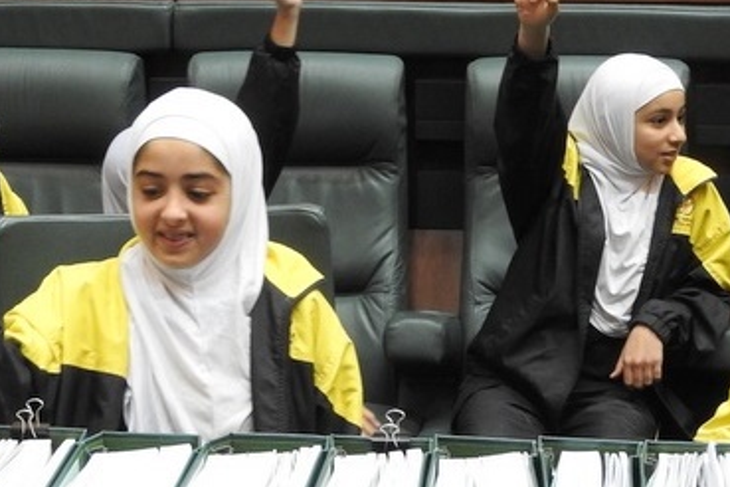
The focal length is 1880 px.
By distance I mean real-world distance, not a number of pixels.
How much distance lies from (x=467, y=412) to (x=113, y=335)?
74cm

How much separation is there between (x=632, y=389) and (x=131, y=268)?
911 millimetres

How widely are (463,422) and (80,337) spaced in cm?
76

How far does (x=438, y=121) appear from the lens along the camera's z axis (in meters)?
3.26

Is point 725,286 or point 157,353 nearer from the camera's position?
point 157,353

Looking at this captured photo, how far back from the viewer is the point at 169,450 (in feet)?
4.85

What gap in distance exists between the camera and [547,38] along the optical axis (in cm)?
277

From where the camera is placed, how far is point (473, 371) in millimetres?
2915

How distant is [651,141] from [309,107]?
23.1 inches

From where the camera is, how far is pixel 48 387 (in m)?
2.21

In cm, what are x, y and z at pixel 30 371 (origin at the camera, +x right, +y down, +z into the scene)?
(-39, 15, 220)

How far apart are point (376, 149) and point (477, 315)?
0.34 meters

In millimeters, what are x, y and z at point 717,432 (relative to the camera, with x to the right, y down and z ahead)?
(386, 207, 2039)

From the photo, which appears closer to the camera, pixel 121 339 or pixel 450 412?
pixel 121 339

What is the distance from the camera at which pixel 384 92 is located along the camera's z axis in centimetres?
310

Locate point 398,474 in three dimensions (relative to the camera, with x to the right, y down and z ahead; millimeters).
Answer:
(26, 176, 1426)

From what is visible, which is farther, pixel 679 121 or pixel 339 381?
pixel 679 121

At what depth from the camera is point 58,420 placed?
2196 mm

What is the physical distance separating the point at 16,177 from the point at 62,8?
0.33 metres

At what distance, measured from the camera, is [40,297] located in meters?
2.28

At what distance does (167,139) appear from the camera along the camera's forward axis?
2.26m
